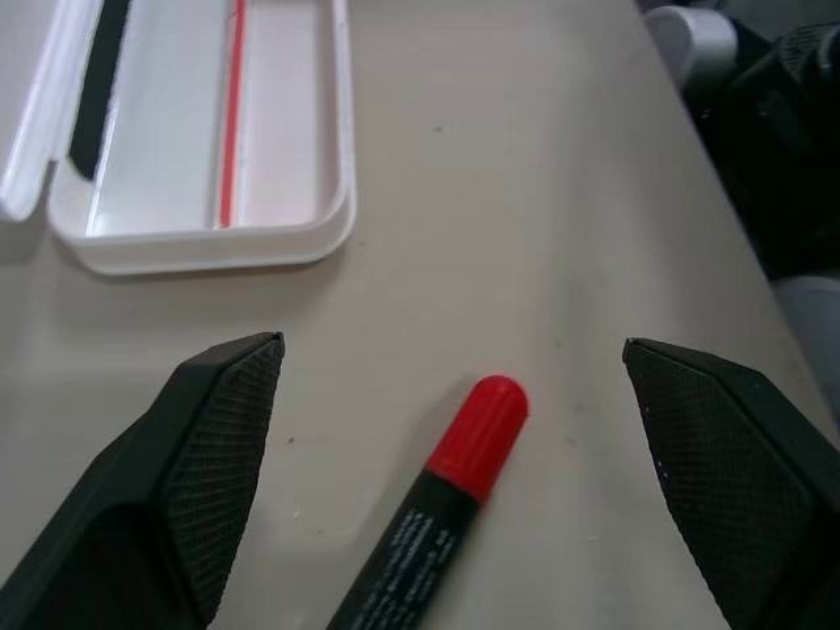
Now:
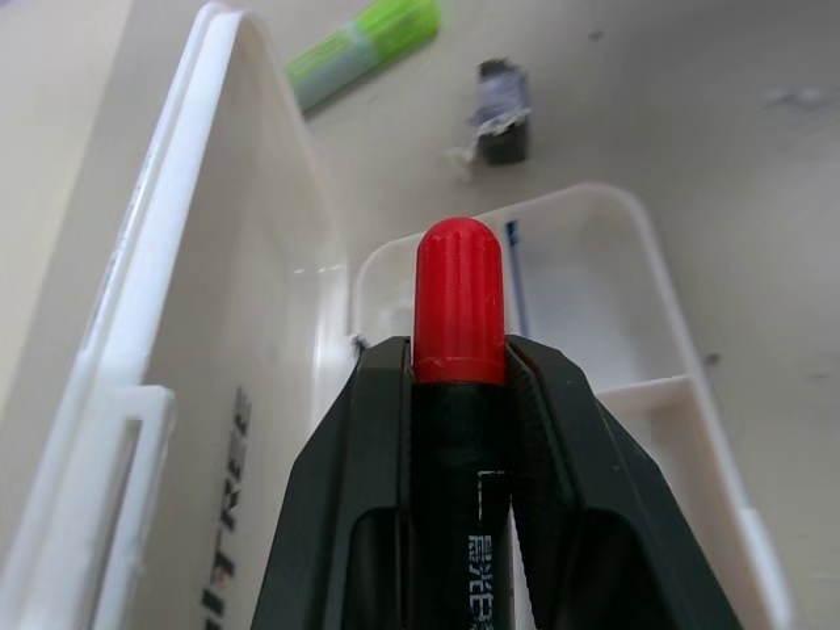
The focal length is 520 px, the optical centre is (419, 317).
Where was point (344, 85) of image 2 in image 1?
out of view
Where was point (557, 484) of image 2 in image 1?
on the gripper
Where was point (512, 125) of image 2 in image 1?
out of view
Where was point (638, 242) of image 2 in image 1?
out of view
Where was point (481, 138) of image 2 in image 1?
out of view
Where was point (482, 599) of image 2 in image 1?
out of view
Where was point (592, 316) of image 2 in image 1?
out of view
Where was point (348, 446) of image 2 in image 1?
on the gripper
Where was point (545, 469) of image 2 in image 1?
on the gripper
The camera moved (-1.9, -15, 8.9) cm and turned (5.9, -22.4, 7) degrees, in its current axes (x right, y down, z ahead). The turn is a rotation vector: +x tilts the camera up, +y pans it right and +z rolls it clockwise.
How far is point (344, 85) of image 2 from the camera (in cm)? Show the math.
Match in image 1: out of view, so can't triangulate
Estimated depth ≈ 28.4 cm
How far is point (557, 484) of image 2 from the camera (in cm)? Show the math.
Match in image 1: it moves with the camera, so can't triangulate
Estimated depth ≈ 6.3 cm
